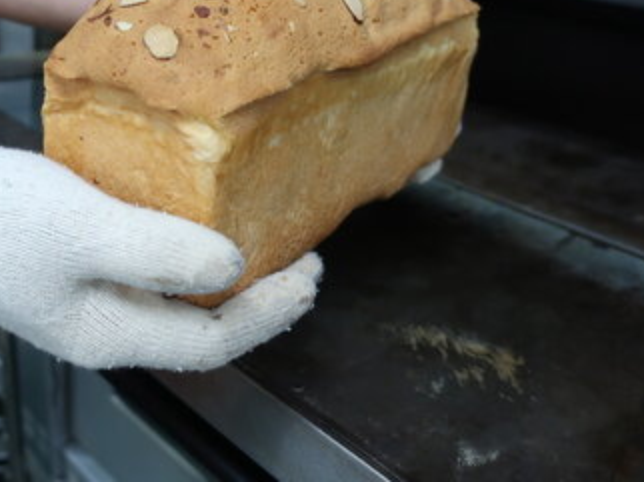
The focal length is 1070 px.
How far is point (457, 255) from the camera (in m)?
0.658
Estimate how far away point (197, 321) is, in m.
0.489
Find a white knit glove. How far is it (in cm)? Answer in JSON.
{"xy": [83, 265], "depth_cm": 46.6}
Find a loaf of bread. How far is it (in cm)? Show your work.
Pixel: (267, 85)
Edges: (47, 133), (475, 37)
Apparent span = sqrt((475 - 47)**2 + (133 - 37)**2) = 439 px
Real span ~ 21.5 cm
Depth = focal length * real span / apparent span = 1070 * 21.5 / 439 = 52.4 cm
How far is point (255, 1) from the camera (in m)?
0.507
